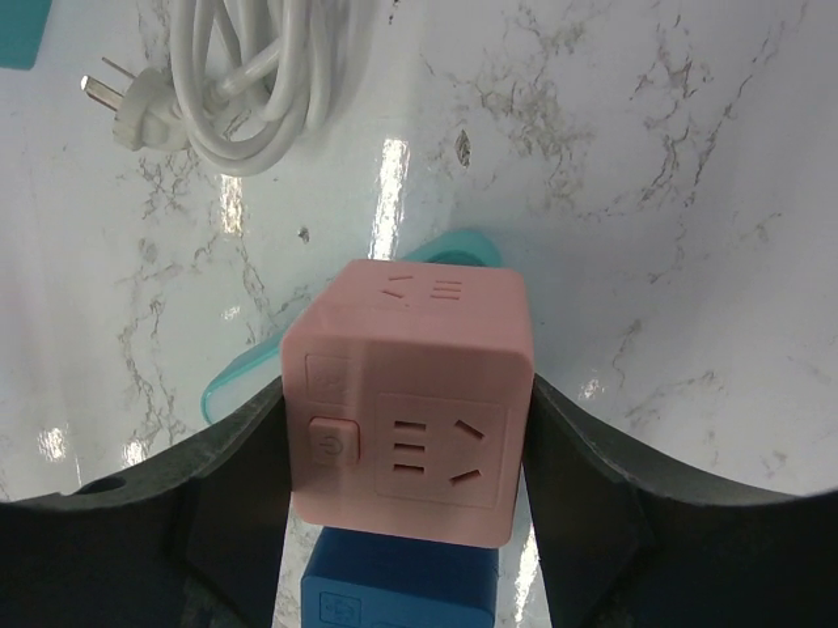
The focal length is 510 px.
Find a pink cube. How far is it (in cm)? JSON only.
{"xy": [409, 372], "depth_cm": 11.5}
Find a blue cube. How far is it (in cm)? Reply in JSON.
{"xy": [364, 581], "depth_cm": 16.0}
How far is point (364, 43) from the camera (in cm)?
19.1
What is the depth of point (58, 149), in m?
0.263
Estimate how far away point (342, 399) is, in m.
0.120
